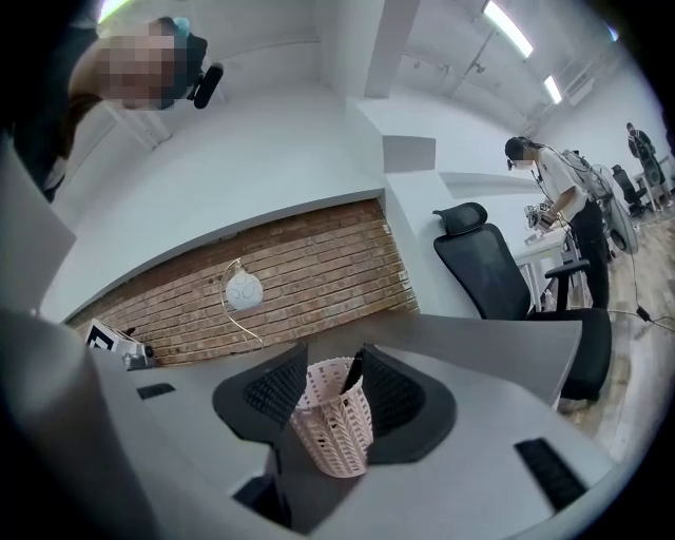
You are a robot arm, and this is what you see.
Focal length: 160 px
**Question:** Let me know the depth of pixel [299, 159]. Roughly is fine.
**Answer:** 877 mm

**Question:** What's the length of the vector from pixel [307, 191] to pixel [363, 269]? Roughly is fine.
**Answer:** 543 mm

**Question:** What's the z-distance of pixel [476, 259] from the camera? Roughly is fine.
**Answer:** 589 mm

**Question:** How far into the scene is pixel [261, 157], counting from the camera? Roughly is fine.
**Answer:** 863 mm

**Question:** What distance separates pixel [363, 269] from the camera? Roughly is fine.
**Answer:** 902 mm

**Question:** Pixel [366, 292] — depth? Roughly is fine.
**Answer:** 875 mm

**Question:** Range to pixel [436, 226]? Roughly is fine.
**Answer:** 781 mm

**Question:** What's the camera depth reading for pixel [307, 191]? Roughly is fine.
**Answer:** 830 mm

